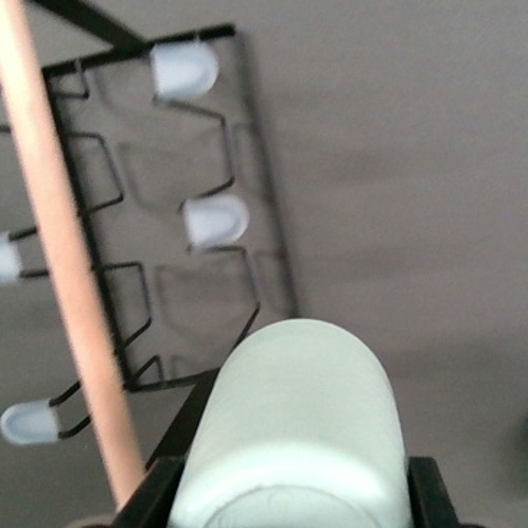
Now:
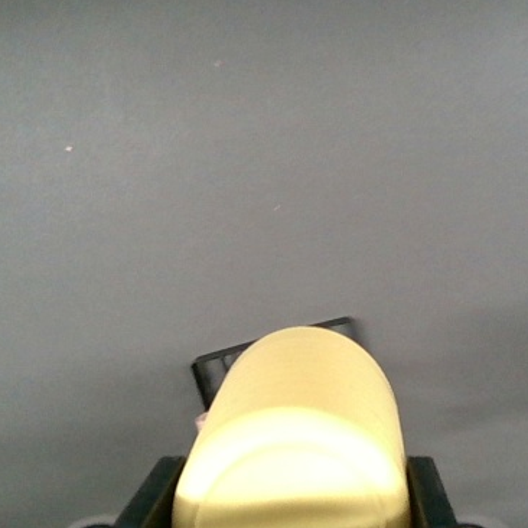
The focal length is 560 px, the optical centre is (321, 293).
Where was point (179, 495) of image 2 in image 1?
moved
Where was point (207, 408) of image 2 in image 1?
[62, 132]
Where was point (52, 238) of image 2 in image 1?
out of view
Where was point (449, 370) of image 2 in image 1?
[358, 98]
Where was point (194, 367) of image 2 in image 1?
[47, 76]
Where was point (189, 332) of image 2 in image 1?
[43, 30]
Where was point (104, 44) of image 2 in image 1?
out of view
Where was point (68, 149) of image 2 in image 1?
out of view
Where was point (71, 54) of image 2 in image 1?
out of view
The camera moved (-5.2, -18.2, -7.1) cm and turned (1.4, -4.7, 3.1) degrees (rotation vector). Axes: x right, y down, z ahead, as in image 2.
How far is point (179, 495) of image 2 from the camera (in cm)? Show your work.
In image 1: it moved, so can't triangulate
Estimated depth ≈ 13.2 cm
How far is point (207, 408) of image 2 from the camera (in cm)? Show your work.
In image 1: (62, 132)
Lens distortion: small
Corrected for the turn = (62, 132) rotated by (-1.4, 4.7, -3.1) degrees = (110, 164)
Parallax in y = 164 - 408 = -244 px
Pixels from centre = 164 - 293 = -129 px
Depth = (focal length * move down - pixels from centre * move ahead) / parallax = (560 * (-18.2) - (-129) * (-7.1)) / (-244) = (-10192 - 915.9) / (-244) = -11107.9 / (-244) = 45.5 cm
